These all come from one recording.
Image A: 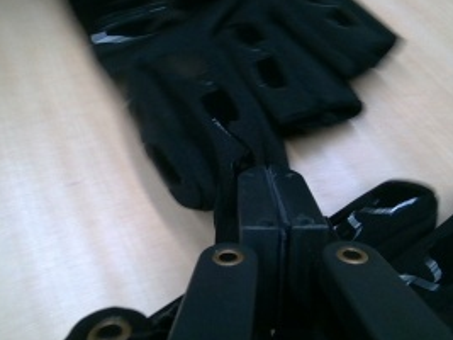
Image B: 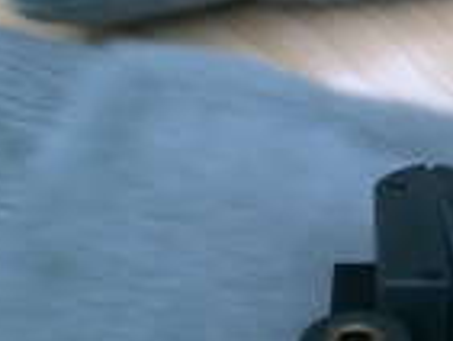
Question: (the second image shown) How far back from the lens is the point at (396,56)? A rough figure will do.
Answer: In camera coordinates, the point at (396,56) has a depth of 18cm.

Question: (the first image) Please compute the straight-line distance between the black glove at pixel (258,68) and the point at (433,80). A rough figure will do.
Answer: The direct distance between the black glove at pixel (258,68) and the point at (433,80) works out to 7cm.

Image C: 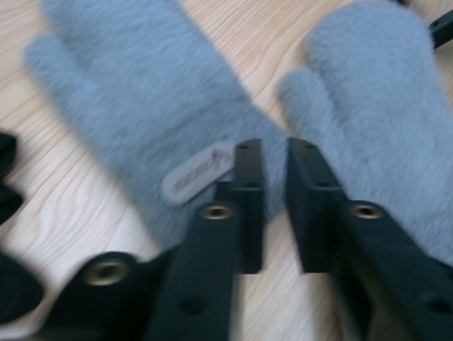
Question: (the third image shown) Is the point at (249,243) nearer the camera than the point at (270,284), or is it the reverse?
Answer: Out of the point at (249,243) and the point at (270,284), closest to the camera is the point at (249,243).

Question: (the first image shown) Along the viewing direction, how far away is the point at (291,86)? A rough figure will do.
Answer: The point at (291,86) lies at roughly 12cm from the camera.

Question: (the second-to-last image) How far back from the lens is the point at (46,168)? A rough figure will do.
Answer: In camera coordinates, the point at (46,168) has a depth of 17cm.

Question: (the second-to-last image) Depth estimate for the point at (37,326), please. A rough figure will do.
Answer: Along the camera's viewing axis, the point at (37,326) is 14cm out.

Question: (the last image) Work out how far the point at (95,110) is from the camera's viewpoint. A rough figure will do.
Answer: Measured from the camera, the point at (95,110) is 17cm away.

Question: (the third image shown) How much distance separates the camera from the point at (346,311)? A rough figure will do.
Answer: The camera sees the point at (346,311) at a depth of 7cm.

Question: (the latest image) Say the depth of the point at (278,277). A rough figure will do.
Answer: The point at (278,277) lies at roughly 15cm from the camera.

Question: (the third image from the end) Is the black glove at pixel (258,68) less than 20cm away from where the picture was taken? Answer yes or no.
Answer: Yes.

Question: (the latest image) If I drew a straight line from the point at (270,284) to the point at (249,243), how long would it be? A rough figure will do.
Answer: Taking depth into account, the point at (270,284) and the point at (249,243) are 7cm apart.

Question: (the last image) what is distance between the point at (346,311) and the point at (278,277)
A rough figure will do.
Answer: The point at (346,311) and the point at (278,277) sit about 8cm from each other.

